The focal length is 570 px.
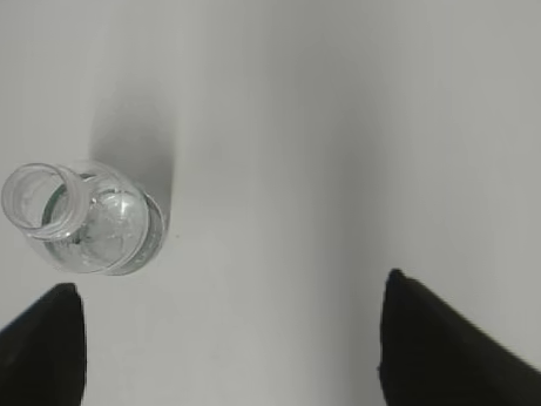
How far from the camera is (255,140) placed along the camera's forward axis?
0.413 metres

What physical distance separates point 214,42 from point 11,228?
19.8 cm

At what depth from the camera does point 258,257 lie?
40.4 centimetres

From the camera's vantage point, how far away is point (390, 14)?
0.427 m

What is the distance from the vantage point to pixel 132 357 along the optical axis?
1.295ft

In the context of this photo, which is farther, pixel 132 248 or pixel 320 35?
pixel 320 35

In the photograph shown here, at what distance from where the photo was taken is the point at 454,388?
90 millimetres

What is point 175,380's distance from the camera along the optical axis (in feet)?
1.291

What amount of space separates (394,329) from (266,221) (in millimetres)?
295

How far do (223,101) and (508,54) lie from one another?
0.209 metres

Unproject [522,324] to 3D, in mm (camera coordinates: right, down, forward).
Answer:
(170, 82, 404)

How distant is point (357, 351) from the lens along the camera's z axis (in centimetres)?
39.8

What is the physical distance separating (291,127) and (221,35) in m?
0.086

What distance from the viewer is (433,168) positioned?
415mm

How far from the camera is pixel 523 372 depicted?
0.086m

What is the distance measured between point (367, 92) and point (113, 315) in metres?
0.240

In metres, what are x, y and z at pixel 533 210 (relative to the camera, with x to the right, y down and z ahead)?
(0.182, 0.005, 0.413)

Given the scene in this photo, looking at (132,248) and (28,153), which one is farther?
(28,153)

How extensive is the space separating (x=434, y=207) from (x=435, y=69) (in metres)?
0.100

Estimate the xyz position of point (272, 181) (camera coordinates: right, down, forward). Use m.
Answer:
(0.002, -0.016, 0.410)
